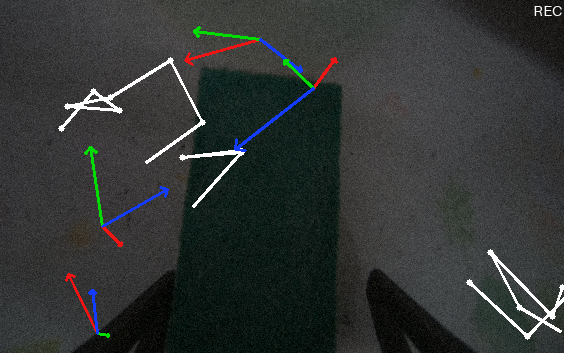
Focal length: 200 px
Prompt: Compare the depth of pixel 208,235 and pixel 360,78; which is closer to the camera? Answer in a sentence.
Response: Of pixel 360,78 and pixel 208,235, the one nearer the lens is pixel 208,235.

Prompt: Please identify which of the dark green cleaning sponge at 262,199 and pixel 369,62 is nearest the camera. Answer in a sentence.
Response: Between the dark green cleaning sponge at 262,199 and pixel 369,62, the one more in the foreground is the dark green cleaning sponge at 262,199.

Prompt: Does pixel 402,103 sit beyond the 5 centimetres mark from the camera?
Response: yes

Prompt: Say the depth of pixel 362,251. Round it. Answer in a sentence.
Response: From the lens, pixel 362,251 is about 11 centimetres away.

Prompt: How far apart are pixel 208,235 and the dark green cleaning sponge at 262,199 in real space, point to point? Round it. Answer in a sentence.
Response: The segment joining pixel 208,235 and the dark green cleaning sponge at 262,199 has a length of 3 centimetres.

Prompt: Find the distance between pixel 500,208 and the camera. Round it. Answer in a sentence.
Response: Pixel 500,208 sits 11 centimetres from the camera.

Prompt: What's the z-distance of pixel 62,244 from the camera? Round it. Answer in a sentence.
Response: Pixel 62,244 appears at a camera distance of 10 centimetres.

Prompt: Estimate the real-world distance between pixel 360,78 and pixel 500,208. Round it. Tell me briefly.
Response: Straight-line distance, pixel 360,78 to pixel 500,208: 11 centimetres.

